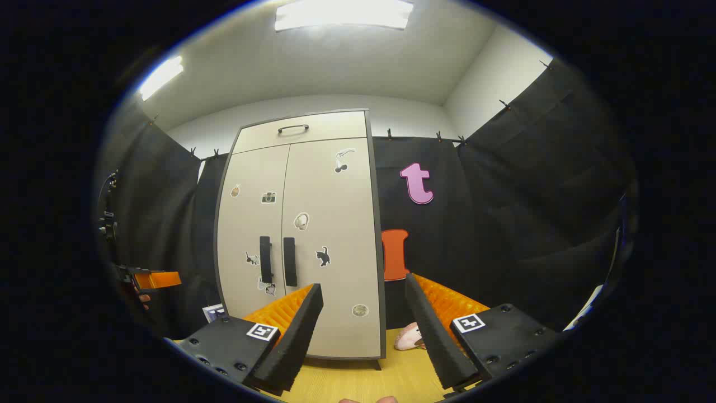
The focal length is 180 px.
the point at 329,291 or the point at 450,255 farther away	the point at 450,255
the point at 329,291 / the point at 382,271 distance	6.0 in
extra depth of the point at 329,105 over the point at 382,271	56.9 in
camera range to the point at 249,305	15.8 in
